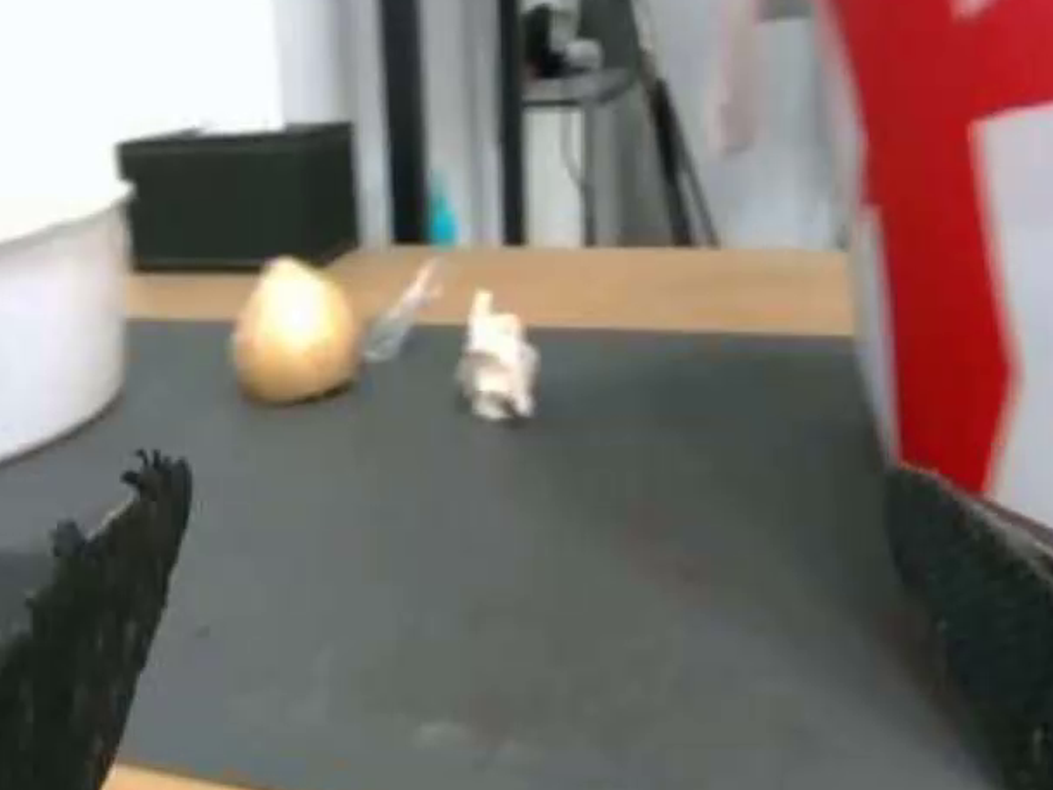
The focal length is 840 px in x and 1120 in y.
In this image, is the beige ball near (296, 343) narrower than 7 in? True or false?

true

